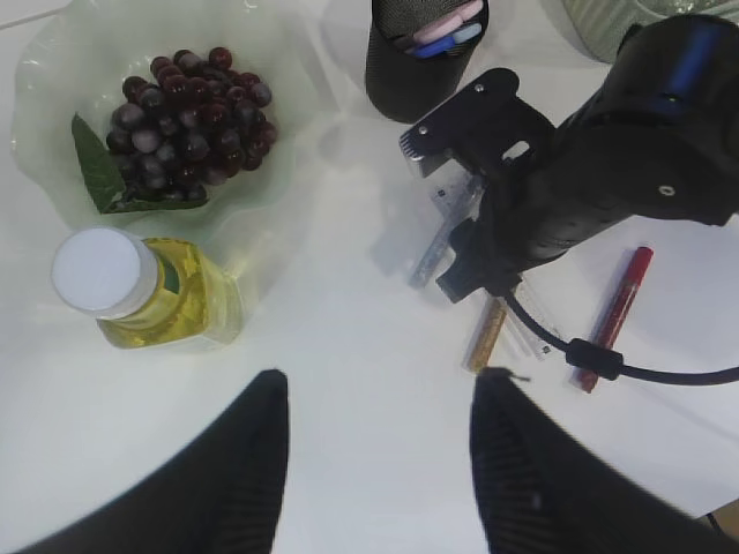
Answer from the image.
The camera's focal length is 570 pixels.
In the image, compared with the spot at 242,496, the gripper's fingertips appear higher.
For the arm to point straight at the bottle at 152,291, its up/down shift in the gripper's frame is 0.038 metres down.
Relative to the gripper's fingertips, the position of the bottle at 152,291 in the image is higher.
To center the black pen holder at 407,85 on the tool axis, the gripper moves 0.023 metres to the right and 0.040 metres up.
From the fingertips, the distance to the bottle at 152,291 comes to 0.182 metres.
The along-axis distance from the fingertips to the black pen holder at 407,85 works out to 0.350 metres.
